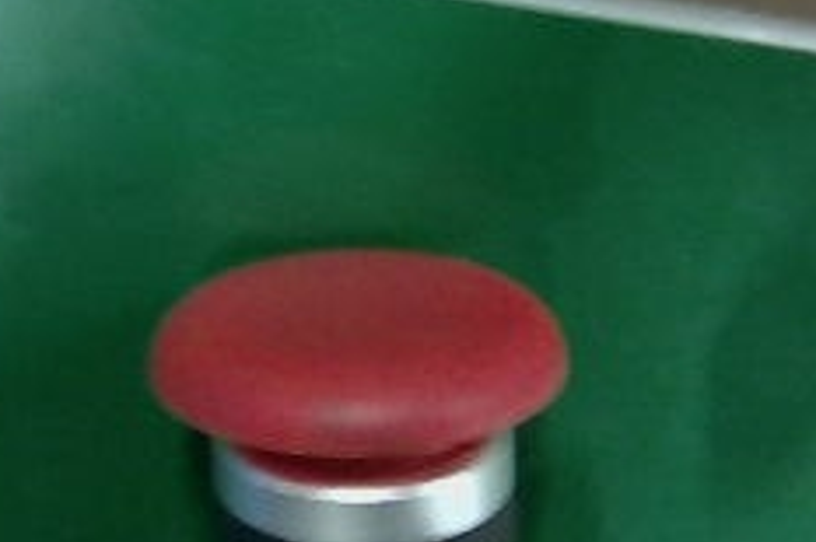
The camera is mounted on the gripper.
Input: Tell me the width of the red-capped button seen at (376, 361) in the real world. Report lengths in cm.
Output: 2.5
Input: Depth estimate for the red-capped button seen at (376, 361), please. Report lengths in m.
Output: 0.164
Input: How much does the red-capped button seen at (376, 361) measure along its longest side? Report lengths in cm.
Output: 4.4
